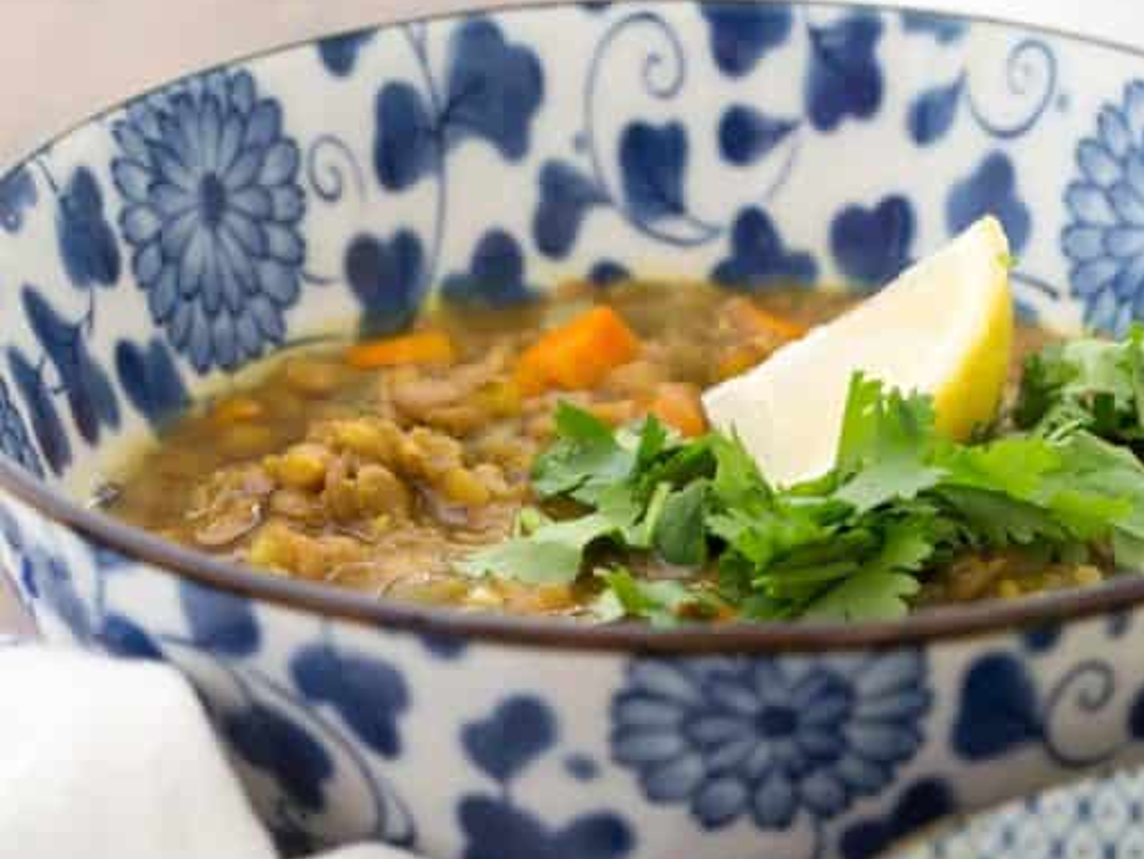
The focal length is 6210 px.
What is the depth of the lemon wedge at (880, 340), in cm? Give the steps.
Opposite edges: (709, 426), (1007, 239)
True size ≈ 4.3 cm
Size in pixels = √((1007 − 709)² + (426 − 239)²) = 352 px
Depth = focal length × true size / size in pixels = 6210 × 4.3 / 352 = 75.9 cm
